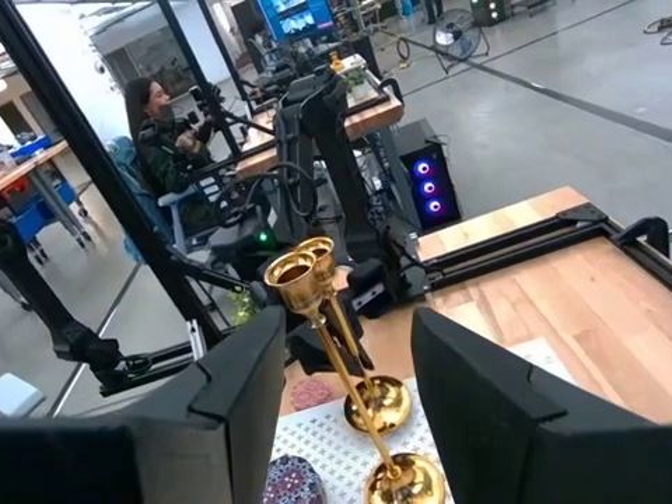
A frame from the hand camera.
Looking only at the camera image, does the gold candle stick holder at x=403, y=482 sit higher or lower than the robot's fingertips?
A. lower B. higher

A

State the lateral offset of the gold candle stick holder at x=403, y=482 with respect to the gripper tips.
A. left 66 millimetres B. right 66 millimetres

B

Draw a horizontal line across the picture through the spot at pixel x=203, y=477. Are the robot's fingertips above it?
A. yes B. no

A

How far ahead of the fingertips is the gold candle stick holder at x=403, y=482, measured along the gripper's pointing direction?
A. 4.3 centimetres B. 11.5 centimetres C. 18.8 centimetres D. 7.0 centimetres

C

